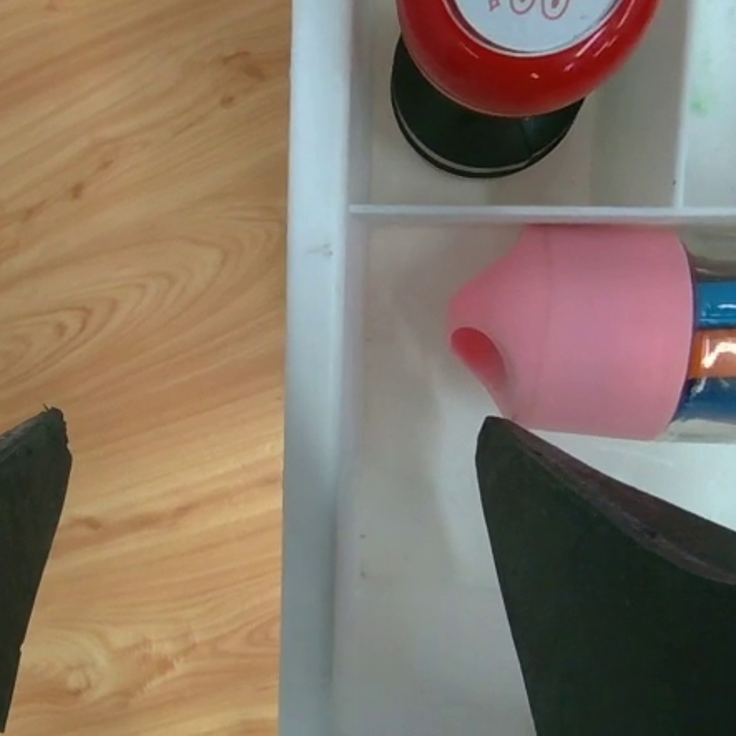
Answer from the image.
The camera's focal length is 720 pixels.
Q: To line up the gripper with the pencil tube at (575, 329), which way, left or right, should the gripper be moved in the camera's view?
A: right
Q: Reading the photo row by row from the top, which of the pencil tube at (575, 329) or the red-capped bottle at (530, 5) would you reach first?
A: the red-capped bottle
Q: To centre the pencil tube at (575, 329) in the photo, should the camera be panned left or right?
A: right
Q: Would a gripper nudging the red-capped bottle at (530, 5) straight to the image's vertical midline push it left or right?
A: left
